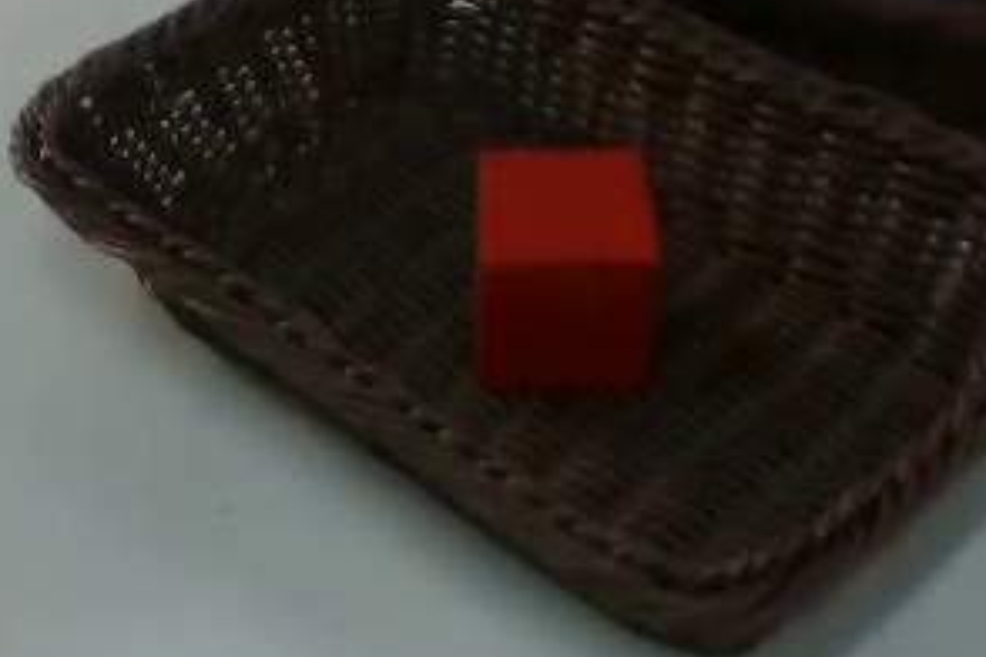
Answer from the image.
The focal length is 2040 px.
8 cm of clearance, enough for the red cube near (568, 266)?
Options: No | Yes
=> Yes
